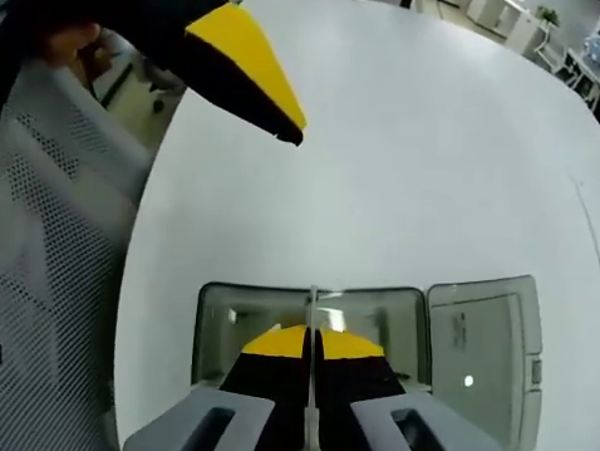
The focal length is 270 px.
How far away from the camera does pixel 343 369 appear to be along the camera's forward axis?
7.2 cm

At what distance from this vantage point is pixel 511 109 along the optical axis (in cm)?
29.0

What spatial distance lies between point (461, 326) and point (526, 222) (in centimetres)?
16.5

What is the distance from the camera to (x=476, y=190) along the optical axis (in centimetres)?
21.3

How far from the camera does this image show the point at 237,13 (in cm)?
5.8

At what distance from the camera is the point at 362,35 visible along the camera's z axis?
1.070 feet

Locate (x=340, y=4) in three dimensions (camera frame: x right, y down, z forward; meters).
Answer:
(0.076, -0.441, 0.391)

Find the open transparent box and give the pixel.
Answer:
(240, 323)

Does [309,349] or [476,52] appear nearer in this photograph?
[309,349]

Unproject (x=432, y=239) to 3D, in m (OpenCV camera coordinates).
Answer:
(0.103, 0.012, 0.189)

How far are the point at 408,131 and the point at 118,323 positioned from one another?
0.992ft

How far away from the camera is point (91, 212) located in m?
0.160

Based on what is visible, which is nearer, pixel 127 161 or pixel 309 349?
pixel 309 349

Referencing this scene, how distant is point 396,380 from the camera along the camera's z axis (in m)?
0.066

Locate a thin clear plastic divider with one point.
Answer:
(313, 304)

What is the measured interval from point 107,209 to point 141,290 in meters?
0.074

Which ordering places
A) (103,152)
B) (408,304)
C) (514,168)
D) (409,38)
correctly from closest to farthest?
(408,304)
(103,152)
(514,168)
(409,38)

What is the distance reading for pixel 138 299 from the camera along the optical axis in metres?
0.156

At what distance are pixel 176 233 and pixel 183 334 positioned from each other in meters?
0.073
